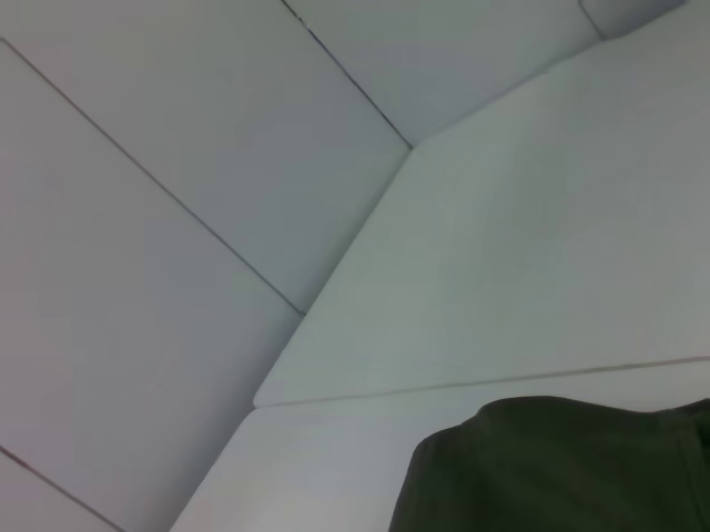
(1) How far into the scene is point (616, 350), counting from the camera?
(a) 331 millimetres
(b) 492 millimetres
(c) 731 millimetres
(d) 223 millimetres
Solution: (b)
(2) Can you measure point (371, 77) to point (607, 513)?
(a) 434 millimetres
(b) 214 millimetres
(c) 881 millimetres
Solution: (c)
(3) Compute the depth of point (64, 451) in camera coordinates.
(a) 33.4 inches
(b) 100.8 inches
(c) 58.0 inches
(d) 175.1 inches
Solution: (a)
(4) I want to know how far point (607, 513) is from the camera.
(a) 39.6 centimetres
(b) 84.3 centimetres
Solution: (a)
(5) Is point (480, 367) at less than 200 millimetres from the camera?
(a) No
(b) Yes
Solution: (a)
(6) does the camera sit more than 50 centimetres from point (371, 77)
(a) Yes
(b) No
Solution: (a)
